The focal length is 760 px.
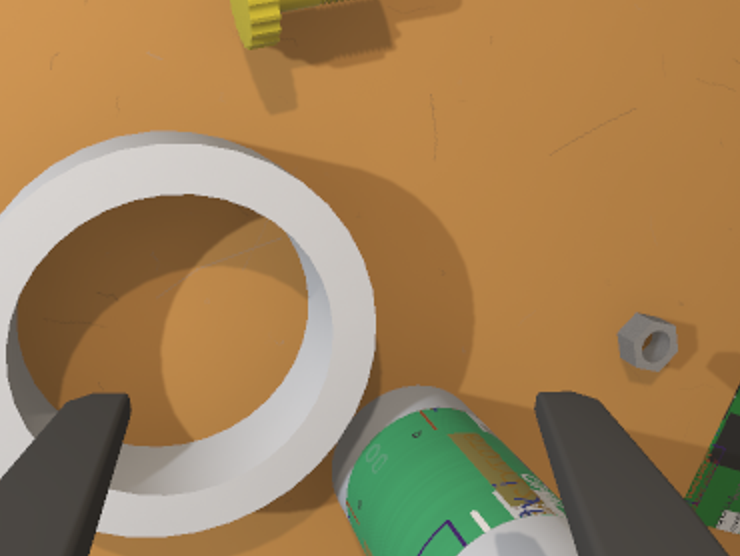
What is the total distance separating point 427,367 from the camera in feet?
0.77

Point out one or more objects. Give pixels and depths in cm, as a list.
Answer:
- nut (657,345): 25.7 cm
- bottle (471,555): 16.7 cm

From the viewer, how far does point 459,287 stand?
0.23 m

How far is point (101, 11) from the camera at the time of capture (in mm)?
174

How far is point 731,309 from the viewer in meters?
0.27

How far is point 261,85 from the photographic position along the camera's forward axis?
0.628 ft

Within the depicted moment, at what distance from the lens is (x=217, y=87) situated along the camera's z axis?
7.40 inches

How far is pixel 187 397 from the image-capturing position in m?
0.21

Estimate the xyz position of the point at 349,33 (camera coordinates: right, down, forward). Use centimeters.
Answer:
(-0.6, -6.4, 19.5)

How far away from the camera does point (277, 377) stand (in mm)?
218

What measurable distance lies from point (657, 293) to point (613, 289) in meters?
0.02

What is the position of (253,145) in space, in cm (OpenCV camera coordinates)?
(-3.1, -3.5, 19.5)
